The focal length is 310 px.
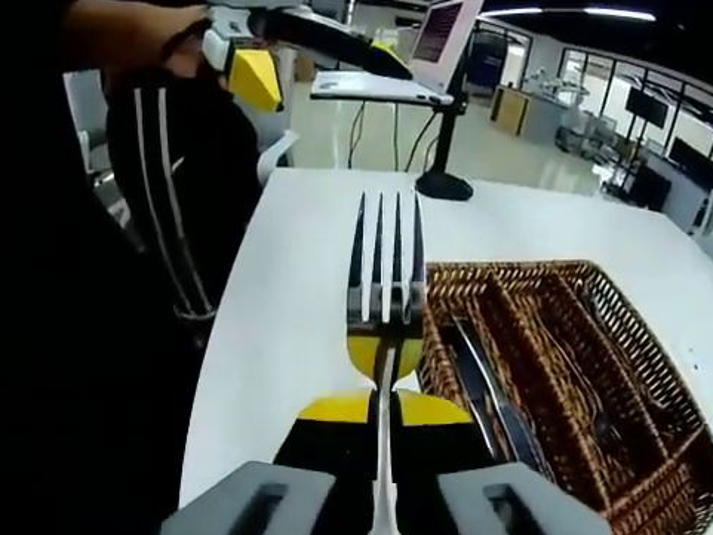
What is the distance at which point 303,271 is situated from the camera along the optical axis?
34.1 centimetres

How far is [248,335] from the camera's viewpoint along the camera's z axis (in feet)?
0.88

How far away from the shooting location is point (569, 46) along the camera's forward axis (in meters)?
4.02

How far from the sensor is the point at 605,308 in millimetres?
289

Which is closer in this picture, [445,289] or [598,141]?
[445,289]

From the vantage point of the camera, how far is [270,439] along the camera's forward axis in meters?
0.20

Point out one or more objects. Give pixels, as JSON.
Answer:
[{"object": "shiny silver fork", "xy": [396, 317]}]

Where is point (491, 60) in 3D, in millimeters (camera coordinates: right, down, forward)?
(2584, -4085, 4757)

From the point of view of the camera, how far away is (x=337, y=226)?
1.369 feet

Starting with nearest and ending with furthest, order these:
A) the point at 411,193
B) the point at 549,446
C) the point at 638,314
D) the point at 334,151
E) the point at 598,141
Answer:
the point at 549,446 < the point at 638,314 < the point at 411,193 < the point at 334,151 < the point at 598,141

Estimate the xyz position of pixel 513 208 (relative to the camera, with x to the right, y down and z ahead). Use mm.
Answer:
(281, -106, 507)

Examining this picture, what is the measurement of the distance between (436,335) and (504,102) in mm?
5692

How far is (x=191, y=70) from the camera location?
223 millimetres

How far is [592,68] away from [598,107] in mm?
835

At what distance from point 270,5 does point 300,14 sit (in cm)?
3.2

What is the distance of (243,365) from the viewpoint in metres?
0.24

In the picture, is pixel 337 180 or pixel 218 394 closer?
pixel 218 394

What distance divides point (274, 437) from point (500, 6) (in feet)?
22.84
